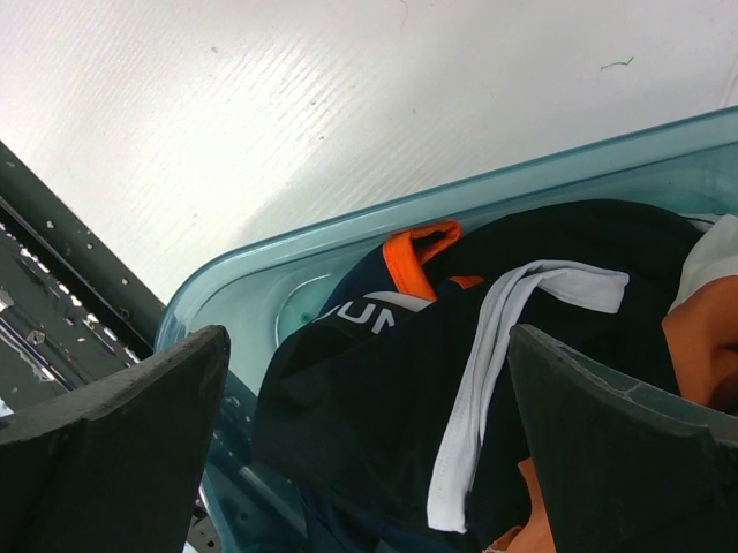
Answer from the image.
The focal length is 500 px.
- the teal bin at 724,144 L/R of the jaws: Right.
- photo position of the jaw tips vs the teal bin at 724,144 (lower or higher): Lower.
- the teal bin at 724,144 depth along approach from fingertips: 8 cm.
